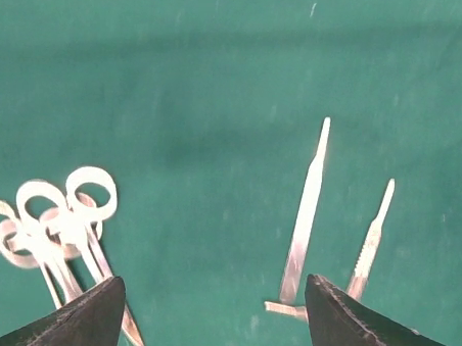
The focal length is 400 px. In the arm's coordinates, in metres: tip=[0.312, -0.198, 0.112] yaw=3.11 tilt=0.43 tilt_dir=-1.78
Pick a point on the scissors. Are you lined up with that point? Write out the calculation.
Scissors: pixel (75, 216)
Going straight down, the gripper lands at: (208, 190)
Gap right in the picture ≈ -0.079 m
Gap up in the picture ≈ -0.013 m
Picture right, in the arm's axes = (cos(yaw), sin(yaw)) = (cos(3.11), sin(3.11)) = (-1.000, 0.032)
Picture up, in the arm's axes = (-sin(yaw), cos(yaw)) = (-0.032, -1.000)
Move = gap right × picture right + gap up × picture up = -0.079 × (-1.000, 0.032) + (-0.013) × (-0.032, -1.000) = (0.079, 0.010) m
Target = tip + move = (0.312, -0.198) + (0.079, 0.010) = (0.391, -0.188) m
Distance to move = √(0.079² + 0.010²) = 0.080 m
Lined up (within 0.02 m)? 0.080 ≥ 0.02, so no
